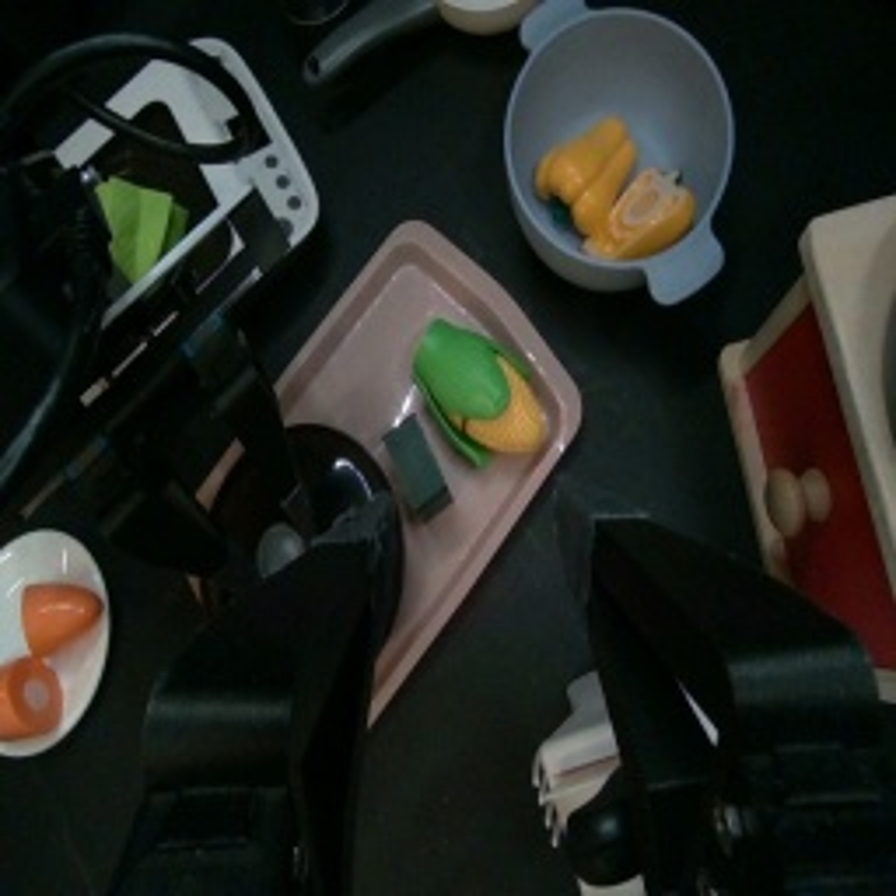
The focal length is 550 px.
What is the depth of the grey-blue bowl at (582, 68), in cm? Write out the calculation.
Real size ≈ 12.1 cm
Edges: (507, 141), (730, 162)
Apparent size = √((730 - 507)² + (162 - 141)²) = 224 px
Depth = focal length · real size / apparent size = 550 · 12.1 / 224 = 29.7 cm
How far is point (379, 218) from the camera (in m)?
0.38
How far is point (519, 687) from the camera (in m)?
0.31
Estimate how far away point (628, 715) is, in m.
0.11
